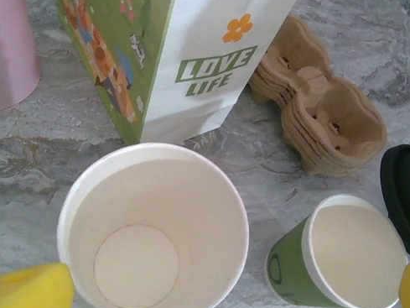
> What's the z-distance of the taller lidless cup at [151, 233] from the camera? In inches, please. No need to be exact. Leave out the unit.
10
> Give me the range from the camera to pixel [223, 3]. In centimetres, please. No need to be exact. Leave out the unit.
20
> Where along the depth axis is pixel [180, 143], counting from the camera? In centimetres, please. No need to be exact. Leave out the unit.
37
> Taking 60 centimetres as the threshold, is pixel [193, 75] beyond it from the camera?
No.
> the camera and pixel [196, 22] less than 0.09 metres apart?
No.
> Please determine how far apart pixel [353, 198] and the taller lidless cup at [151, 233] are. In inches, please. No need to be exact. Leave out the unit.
6
